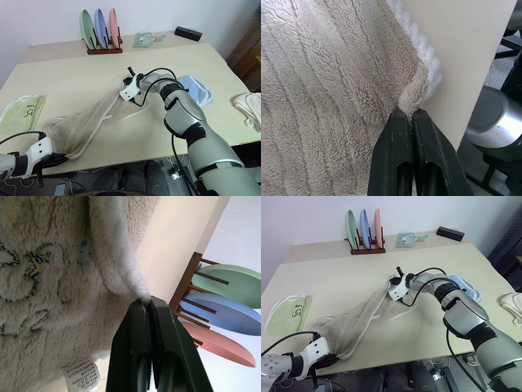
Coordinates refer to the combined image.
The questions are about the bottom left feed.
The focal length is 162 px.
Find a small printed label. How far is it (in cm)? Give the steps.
Position in the image: (82, 374)
Opposite edges: (66, 383), (99, 373)
Apparent span = √((99 − 66)² + (383 − 373)²) = 34 px
Actual span ≈ 2.1 cm
Depth = focal length × actual span / apparent span = 162 × 2.1 / 34 = 10.0 cm
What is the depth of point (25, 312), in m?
0.06
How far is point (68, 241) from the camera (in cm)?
6.4
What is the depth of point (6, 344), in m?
0.06
